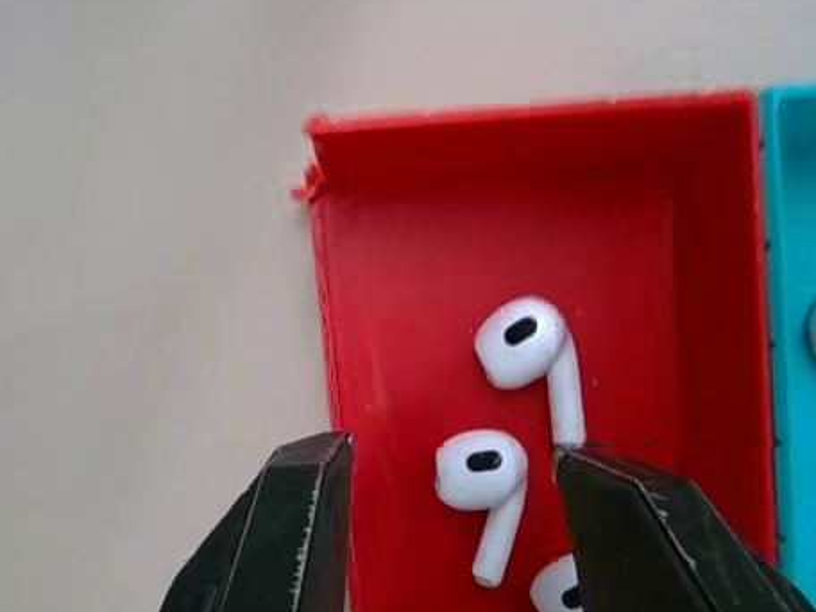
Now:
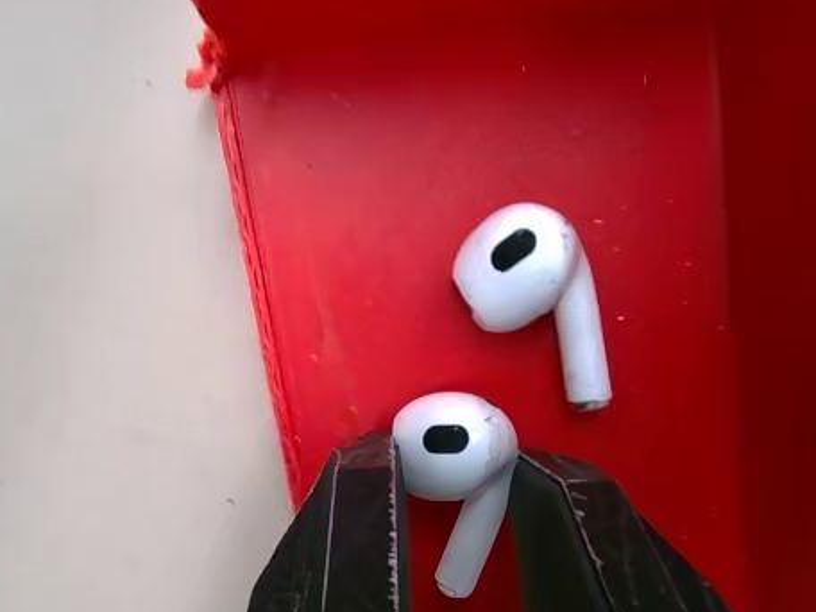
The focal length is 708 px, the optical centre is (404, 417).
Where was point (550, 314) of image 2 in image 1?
[543, 378]
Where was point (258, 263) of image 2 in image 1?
[332, 328]
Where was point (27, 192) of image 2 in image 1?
[163, 264]
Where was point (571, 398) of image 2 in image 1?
[556, 440]
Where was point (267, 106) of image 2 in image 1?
[348, 216]
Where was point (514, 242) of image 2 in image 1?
[521, 325]
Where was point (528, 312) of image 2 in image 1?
[528, 375]
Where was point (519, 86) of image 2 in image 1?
[530, 215]
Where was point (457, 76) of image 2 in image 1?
[485, 205]
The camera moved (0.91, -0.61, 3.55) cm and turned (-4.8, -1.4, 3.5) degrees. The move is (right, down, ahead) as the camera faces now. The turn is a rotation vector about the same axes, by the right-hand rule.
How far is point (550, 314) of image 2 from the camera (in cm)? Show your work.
Same point in image 1: (543, 378)
Lens distortion: small
Without the rotation = (543, 378) rotated by (4.8, 1.4, -3.5) degrees = (558, 309)
Disparity in x = 558 − 550 = 8 px, too small to triangulate
Depth ≈ 10.4 cm
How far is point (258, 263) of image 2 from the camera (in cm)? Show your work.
Same point in image 1: (332, 328)
Lens distortion: small
Without the rotation = (332, 328) rotated by (4.8, 1.4, -3.5) degrees = (341, 271)
Disparity in x = 341 − 258 = 83 px
Pixels from centre = 341 − 404 = -63 px
Depth = (focal length × move right − pixels from centre × move ahead) ÷ disparity = (708 × 0.91 − (-63) × 3.55) ÷ 83 = (644.28 − (-223.65)) ÷ 83 = 867.93 ÷ 83 = 10.5 cm
